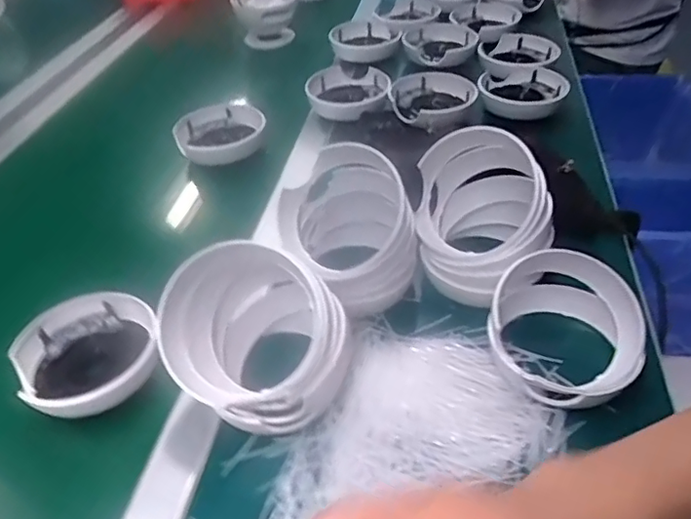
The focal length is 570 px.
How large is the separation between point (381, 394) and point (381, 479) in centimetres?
6.7

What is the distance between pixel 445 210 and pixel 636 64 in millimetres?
981

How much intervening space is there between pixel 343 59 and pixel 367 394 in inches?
25.42

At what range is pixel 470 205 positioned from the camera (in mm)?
580

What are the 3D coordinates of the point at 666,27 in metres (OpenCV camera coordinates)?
(0.678, -0.489, 1.208)

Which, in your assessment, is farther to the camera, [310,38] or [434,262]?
[310,38]

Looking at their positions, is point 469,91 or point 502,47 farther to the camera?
point 502,47

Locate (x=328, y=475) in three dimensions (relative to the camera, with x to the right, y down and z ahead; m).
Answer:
(-0.012, 0.154, 0.409)

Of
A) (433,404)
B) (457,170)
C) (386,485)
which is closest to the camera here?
(386,485)

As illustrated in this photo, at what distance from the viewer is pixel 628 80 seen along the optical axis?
113.9 centimetres

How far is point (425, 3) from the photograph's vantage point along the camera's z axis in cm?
104.3

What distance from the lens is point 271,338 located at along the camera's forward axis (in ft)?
1.66

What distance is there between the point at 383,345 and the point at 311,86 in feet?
1.57

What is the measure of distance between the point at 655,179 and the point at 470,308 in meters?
0.56

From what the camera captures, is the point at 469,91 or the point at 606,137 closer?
the point at 469,91

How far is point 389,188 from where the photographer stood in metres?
0.53

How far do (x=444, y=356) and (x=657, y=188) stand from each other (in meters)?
0.64

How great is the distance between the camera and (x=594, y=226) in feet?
1.93

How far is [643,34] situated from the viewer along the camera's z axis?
119.7cm

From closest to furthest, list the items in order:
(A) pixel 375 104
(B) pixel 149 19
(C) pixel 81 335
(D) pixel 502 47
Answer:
(C) pixel 81 335 < (A) pixel 375 104 < (D) pixel 502 47 < (B) pixel 149 19

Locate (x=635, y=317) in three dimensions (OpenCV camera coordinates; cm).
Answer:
(23.3, 4.7, 45.8)

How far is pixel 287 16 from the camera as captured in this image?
3.296ft

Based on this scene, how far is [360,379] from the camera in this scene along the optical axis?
1.520 feet
